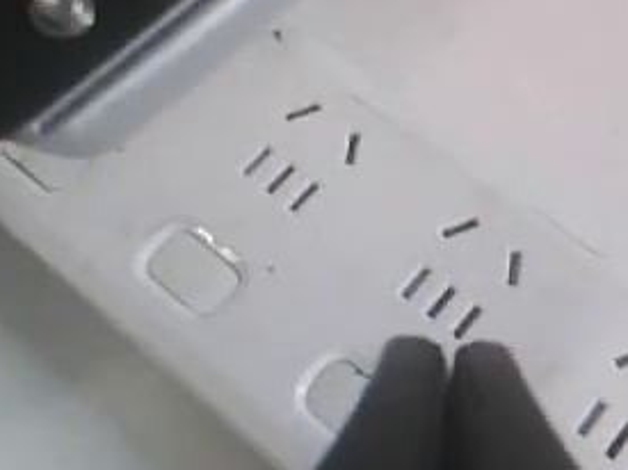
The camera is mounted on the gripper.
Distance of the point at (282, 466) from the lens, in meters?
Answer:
The camera is 0.21 meters from the point at (282, 466).
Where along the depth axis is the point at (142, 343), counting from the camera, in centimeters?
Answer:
The point at (142, 343) sits about 22 centimeters away.
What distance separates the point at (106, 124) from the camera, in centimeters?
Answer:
Approximately 15 centimeters.
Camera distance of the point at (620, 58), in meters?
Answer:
0.26 meters or so.
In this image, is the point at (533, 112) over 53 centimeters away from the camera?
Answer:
No
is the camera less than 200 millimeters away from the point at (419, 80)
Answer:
No
